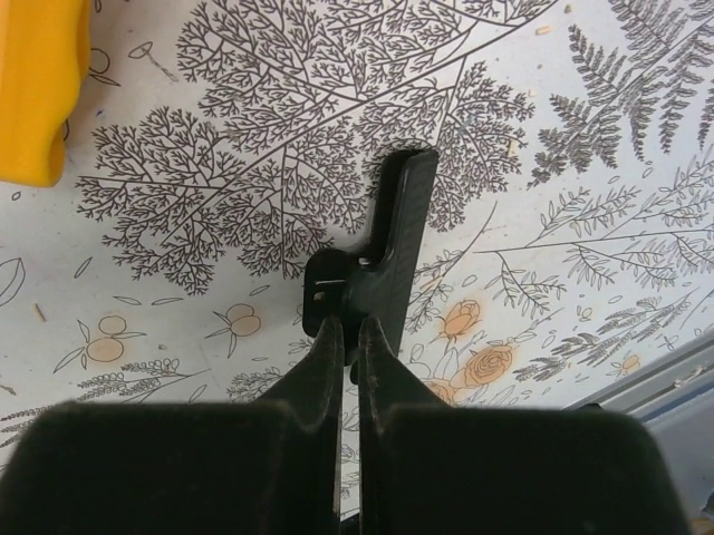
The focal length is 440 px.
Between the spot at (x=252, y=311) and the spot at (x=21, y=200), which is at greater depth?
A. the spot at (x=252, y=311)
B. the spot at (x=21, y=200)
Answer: A
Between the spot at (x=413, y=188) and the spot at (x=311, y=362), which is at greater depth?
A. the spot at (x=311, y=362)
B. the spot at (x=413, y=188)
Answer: B
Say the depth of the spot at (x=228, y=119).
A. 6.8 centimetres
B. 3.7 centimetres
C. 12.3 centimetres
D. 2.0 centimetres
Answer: C
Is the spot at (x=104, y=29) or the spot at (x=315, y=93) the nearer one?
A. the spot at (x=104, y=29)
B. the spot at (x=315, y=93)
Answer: A
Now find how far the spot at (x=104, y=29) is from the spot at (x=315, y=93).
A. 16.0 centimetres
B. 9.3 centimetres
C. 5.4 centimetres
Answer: C
